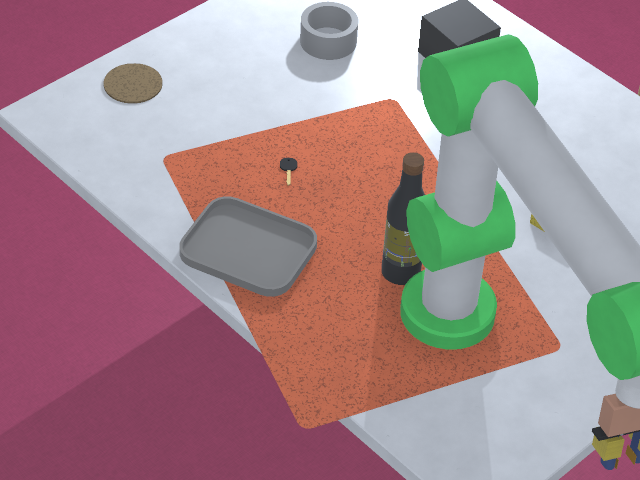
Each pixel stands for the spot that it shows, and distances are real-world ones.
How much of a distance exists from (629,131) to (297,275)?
650 mm

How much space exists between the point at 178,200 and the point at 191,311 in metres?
0.804

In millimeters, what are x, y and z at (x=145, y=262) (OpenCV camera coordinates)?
(-362, 47, 3502)

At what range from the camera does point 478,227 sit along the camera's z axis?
90.90 inches

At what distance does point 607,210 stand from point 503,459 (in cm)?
45.8

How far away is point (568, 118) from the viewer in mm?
2810

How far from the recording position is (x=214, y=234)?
8.481 ft

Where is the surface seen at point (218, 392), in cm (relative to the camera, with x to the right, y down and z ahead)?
(-19.7, 29.6, 327.2)

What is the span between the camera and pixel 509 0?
4.163 metres

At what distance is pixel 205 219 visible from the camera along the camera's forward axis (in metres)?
2.606

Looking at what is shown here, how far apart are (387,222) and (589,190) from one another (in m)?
0.489

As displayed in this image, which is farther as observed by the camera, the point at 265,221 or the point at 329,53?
the point at 329,53

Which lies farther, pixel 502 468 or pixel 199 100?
pixel 199 100

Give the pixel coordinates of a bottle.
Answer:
(397, 231)

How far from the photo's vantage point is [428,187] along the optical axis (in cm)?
268.1

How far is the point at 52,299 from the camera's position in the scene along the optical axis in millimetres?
3420

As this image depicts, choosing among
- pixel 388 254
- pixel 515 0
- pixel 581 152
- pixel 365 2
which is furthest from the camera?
pixel 515 0

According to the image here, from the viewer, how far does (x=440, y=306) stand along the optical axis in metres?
2.426
